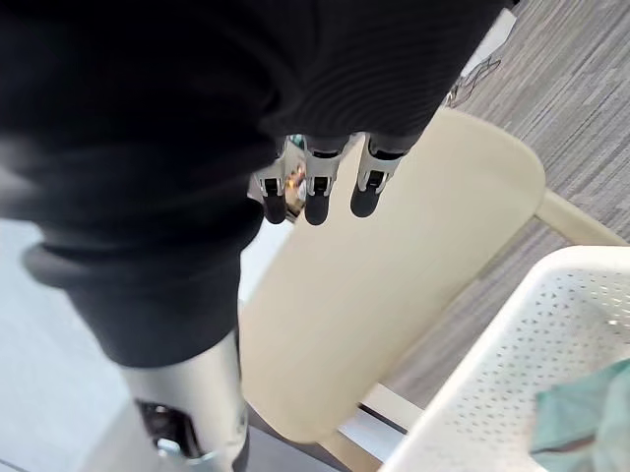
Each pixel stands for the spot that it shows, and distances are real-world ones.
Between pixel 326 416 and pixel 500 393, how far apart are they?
0.629 ft

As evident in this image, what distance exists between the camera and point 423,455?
0.962 feet

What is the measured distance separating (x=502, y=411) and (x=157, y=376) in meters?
0.35

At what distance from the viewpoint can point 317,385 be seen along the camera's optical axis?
14.20 inches

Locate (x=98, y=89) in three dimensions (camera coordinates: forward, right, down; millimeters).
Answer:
(38, -27, -20)

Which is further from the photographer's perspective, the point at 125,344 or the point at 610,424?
the point at 610,424

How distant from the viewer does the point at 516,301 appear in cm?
28.7

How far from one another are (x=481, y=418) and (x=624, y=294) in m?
0.17

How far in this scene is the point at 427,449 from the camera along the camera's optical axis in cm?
29.3

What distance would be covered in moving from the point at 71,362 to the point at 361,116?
729 millimetres

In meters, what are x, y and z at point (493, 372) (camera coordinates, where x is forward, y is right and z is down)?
(0.292, 0.183, 0.123)

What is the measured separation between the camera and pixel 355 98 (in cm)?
6.5

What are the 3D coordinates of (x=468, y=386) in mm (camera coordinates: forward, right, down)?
(294, 159, 138)

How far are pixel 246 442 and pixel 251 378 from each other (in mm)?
311

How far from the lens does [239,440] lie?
84mm

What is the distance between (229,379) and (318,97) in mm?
70

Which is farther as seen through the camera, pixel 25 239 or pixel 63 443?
pixel 63 443

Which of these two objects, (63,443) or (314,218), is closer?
(314,218)

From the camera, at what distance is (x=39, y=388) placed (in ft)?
1.97

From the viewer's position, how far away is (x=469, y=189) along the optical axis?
0.979ft

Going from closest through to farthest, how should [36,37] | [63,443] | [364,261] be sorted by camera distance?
[36,37] < [364,261] < [63,443]

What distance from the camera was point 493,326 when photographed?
293mm

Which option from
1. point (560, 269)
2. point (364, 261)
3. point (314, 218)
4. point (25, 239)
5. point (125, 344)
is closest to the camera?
point (125, 344)
